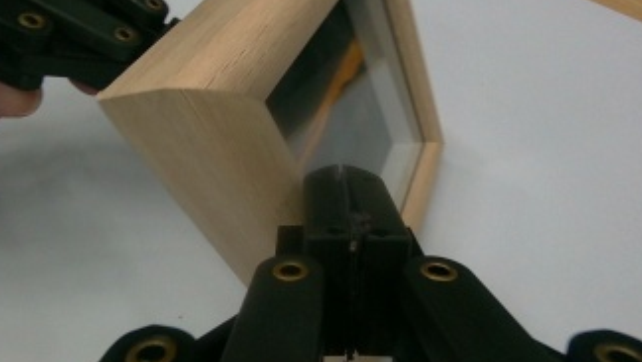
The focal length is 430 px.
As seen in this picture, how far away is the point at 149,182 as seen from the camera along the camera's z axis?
213mm

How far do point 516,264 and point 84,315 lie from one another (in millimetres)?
181

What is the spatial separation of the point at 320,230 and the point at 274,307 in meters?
0.020

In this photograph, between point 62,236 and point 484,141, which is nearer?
point 62,236

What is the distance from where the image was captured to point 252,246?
0.108m

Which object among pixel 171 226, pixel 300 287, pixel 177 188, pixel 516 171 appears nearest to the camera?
pixel 300 287

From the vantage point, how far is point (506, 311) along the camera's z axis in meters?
0.064

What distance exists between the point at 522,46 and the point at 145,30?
0.827ft

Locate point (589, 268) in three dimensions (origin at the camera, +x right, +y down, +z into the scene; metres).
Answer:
(0.114, 0.037, 0.188)

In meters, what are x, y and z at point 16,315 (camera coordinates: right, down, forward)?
(-0.124, 0.055, 0.167)

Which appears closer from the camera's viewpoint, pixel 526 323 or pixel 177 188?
pixel 177 188

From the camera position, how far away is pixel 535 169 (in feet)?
0.735

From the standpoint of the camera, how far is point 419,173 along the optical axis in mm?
204

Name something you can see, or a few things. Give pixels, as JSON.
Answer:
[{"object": "glass", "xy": [363, 113]}]

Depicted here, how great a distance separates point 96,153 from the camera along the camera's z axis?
225 millimetres

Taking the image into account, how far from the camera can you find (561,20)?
31.7 centimetres

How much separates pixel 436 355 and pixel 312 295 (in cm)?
1.9

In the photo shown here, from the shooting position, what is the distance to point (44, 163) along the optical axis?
219 mm
